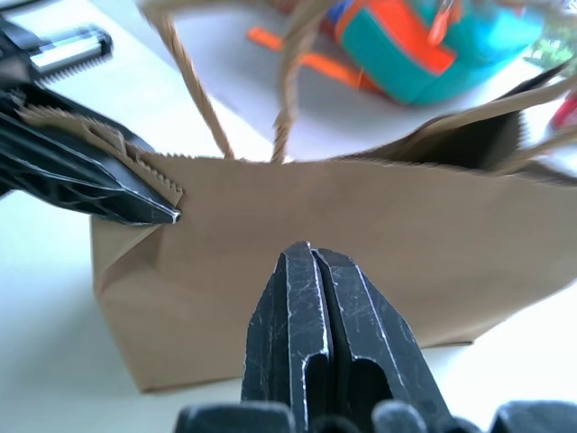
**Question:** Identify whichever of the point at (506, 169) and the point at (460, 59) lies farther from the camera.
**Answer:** The point at (460, 59)

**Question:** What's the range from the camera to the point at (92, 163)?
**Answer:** Approximately 120 millimetres

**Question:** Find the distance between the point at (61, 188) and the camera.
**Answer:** Approximately 124 millimetres

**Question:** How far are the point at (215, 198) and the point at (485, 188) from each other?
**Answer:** Approximately 94 millimetres

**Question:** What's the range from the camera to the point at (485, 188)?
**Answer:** Approximately 123 millimetres

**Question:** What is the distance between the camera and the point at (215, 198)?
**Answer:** Approximately 125 millimetres

